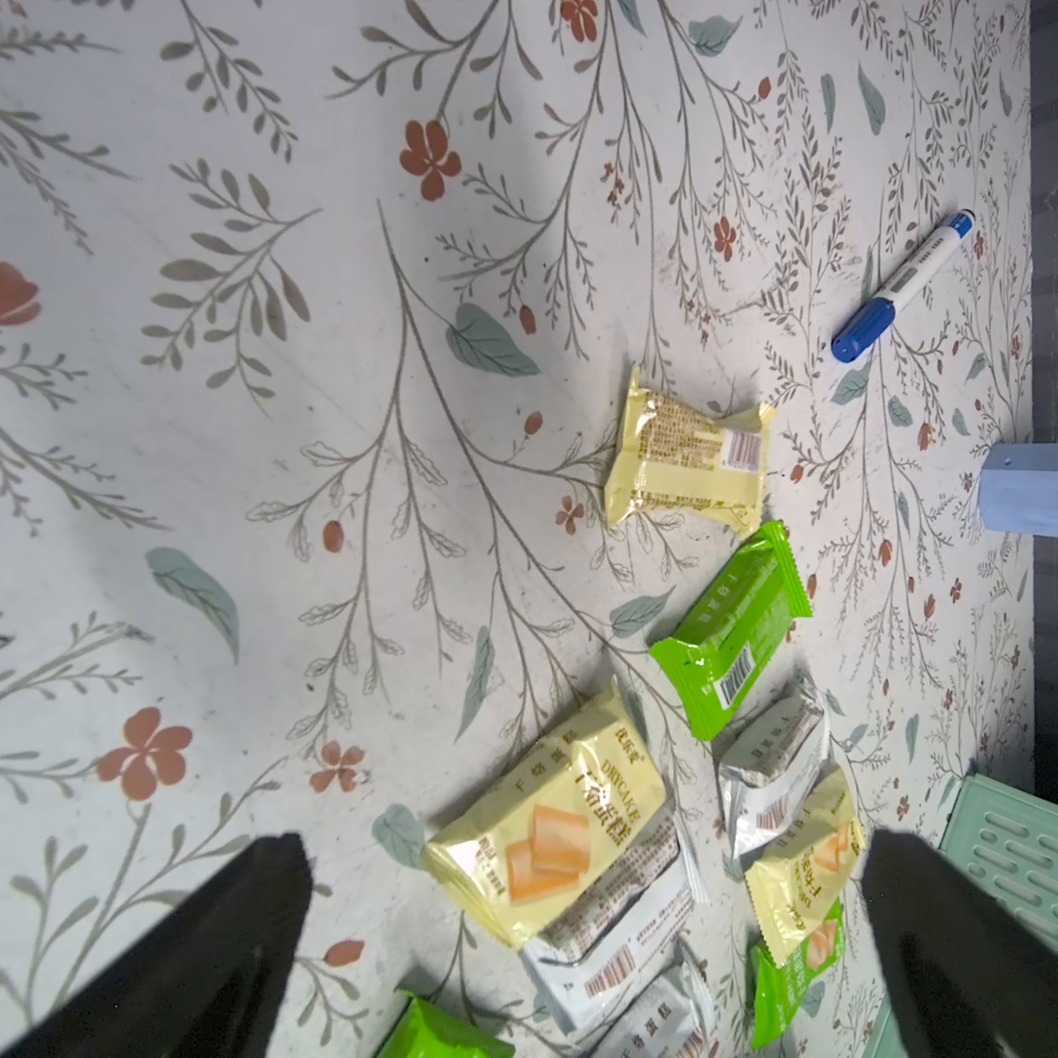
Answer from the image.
- Which direction, left or right as seen by the camera, moves the pale yellow pillow-shaped foil packet at (557, 817) horizontally farther from the white packet at (763, 784)?
= left
- If you cut the photo vertically between the white packet at (763, 784) and the pale yellow pillow-shaped foil packet at (557, 817), would the pale yellow pillow-shaped foil packet at (557, 817) be on the left-hand piece?
= yes
- If the robot must leave behind whichever item appears nearer the bottom of the photo, which of the bright green cookie packet at (422, 1016) or the pale yellow pillow-shaped foil packet at (557, 817) does it take?
= the pale yellow pillow-shaped foil packet
